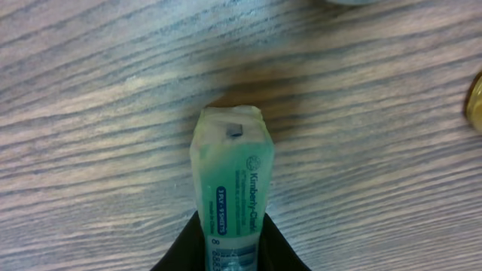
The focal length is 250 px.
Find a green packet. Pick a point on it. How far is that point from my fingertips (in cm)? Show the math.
Where the fingertips would meet: pixel (238, 224), depth ≈ 9.5 cm
Green packet: pixel (231, 151), depth ≈ 6.6 cm
Ahead = object depth − fingertip depth = 6.6 − 9.5 = -2.9 cm
Right of the fingertips ≈ -0.2 cm
Down from the fingertips ≈ -3.0 cm
Straight-line distance = √(ahead² + right² + down²) = √((-2.9)² + (-0.2)² + (-3.0)²) = 4.2 cm
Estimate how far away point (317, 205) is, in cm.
13.1
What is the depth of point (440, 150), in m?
0.121
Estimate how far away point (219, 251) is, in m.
0.073
